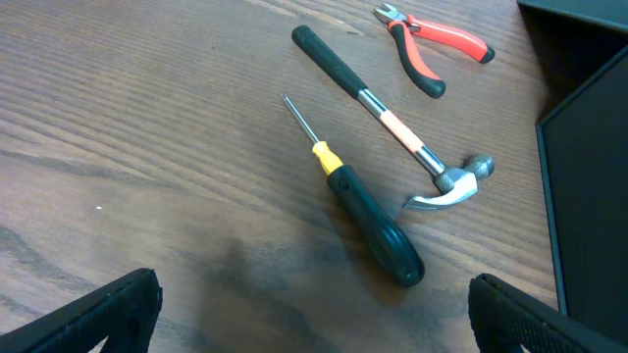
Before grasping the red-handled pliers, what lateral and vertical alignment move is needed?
Right by 7.5 centimeters / up by 7.0 centimeters

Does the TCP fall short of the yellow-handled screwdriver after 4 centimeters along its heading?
Yes

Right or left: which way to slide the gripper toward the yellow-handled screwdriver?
Right

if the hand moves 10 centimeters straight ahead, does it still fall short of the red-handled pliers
Yes

